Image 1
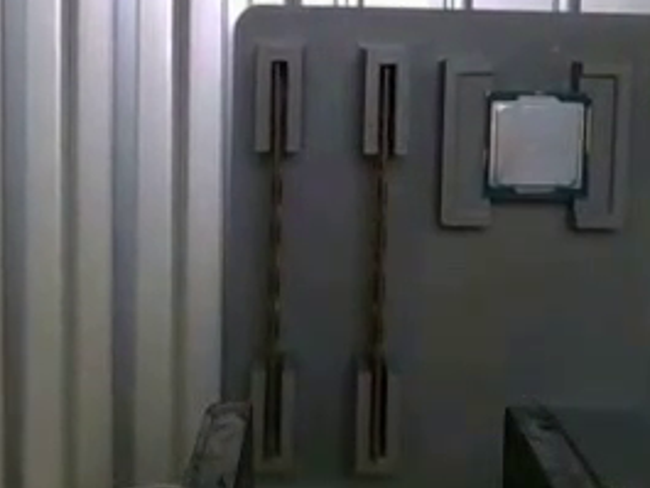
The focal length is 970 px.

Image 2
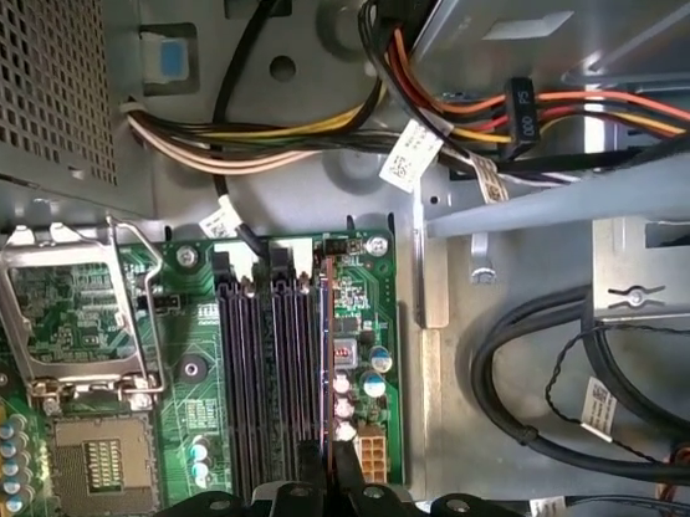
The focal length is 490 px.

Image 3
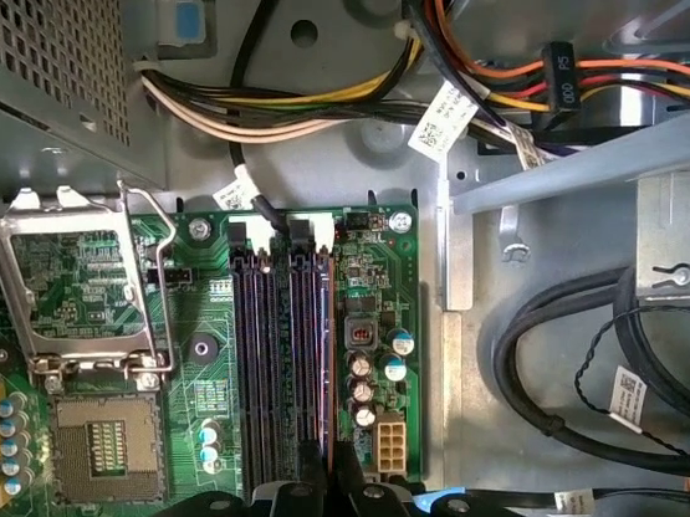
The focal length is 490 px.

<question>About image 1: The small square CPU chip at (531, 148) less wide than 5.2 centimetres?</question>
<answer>Yes</answer>
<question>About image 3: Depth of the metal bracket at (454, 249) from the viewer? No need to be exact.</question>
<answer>The depth is 18 centimetres.</answer>
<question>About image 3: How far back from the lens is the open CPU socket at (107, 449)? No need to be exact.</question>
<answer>Its depth is about 18 centimetres.</answer>
